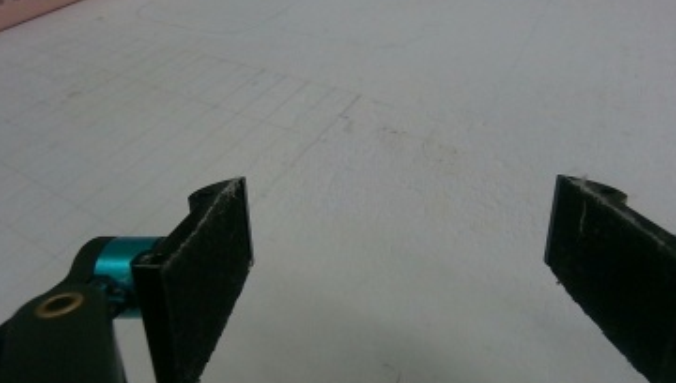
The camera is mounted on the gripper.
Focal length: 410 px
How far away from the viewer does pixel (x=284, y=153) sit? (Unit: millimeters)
Depth: 219 mm.

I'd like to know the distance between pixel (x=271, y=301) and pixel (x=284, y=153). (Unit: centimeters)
About 8.8 cm.

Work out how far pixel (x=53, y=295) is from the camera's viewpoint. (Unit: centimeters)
Depth: 6.3 cm.

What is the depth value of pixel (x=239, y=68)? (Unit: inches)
Somewhere near 11.4 in.

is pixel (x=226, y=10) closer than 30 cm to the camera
No.

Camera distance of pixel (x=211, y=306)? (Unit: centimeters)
Estimated at 7.9 cm.

